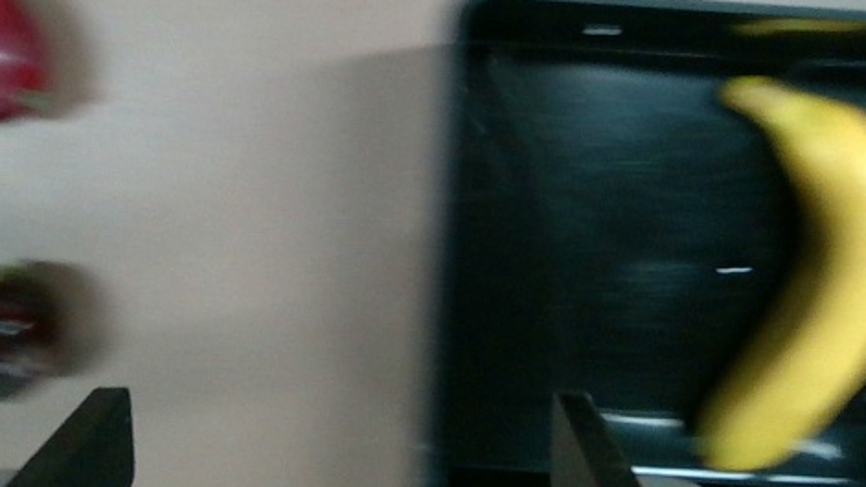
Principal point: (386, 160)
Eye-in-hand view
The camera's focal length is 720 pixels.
how far away is the banana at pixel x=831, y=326 from the gripper's fingertips in x, y and z? use meters and camera axes x right, y down, z forward, measuring from the fingertips.
=> (0.212, 0.013, 0.155)
